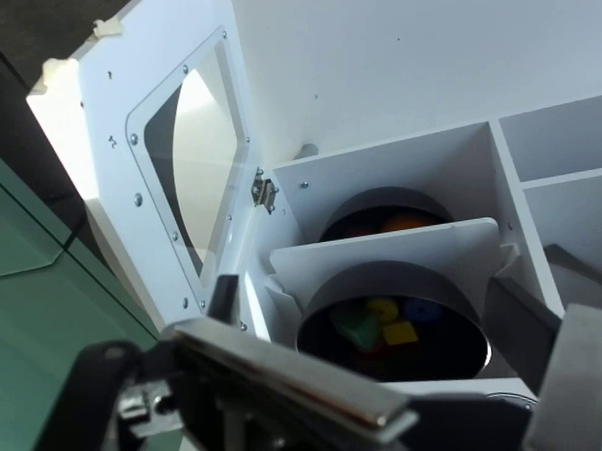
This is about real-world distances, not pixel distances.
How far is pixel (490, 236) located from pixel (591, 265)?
Best guess: 5.1 inches.
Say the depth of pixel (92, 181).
It's about 8.4 inches away.
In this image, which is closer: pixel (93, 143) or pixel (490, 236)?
Pixel (93, 143) is in front.
